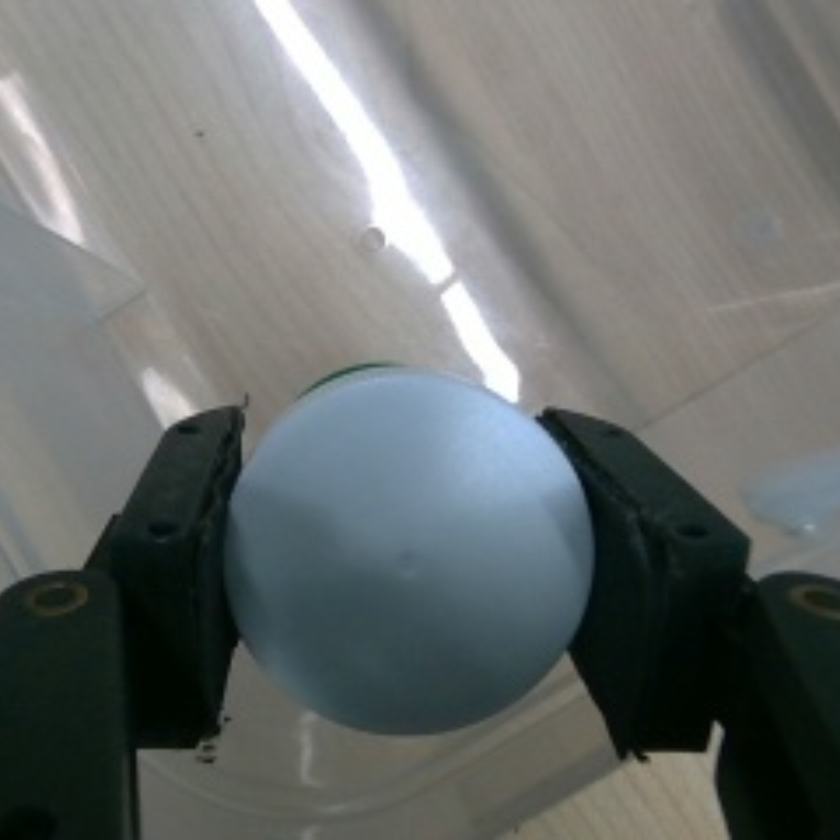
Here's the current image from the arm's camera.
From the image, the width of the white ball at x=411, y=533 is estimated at 39 mm.
